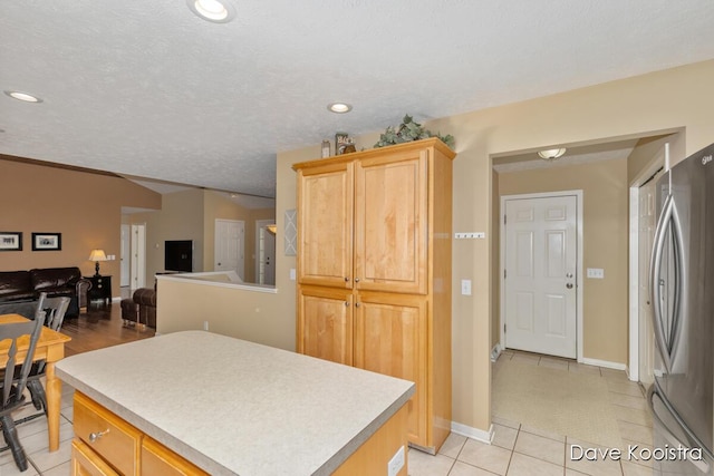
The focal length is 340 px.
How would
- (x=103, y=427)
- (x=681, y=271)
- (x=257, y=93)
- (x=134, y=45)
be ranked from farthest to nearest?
(x=257, y=93)
(x=134, y=45)
(x=681, y=271)
(x=103, y=427)

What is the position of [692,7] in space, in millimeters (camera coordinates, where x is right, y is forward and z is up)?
(1362, 1388, 938)

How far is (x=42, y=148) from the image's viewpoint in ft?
11.4

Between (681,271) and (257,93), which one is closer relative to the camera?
(681,271)

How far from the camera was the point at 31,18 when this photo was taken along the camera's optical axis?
146 centimetres

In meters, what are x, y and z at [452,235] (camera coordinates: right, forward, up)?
(0.72, 2.58, 0.02)

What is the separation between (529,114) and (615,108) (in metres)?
0.47

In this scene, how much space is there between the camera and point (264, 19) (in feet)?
4.86

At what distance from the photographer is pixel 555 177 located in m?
4.21

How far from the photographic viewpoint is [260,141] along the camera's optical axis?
3232 millimetres

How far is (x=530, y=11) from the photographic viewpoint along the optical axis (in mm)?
1426

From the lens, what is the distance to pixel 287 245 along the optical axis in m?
3.57

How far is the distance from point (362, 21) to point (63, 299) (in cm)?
300

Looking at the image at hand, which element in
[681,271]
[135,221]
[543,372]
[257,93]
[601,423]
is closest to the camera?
[681,271]

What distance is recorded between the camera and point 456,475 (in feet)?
6.82

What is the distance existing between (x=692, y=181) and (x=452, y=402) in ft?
6.64

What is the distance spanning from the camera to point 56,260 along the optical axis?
7.03 metres

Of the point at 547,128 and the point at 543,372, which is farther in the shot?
the point at 543,372

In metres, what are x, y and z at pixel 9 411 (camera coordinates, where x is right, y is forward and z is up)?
(-2.02, 1.98, -1.01)

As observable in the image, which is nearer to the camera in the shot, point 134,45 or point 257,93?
point 134,45

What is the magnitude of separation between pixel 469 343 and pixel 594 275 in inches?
95.4

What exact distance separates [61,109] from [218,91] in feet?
4.17

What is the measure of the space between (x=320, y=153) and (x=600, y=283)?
3.49 metres
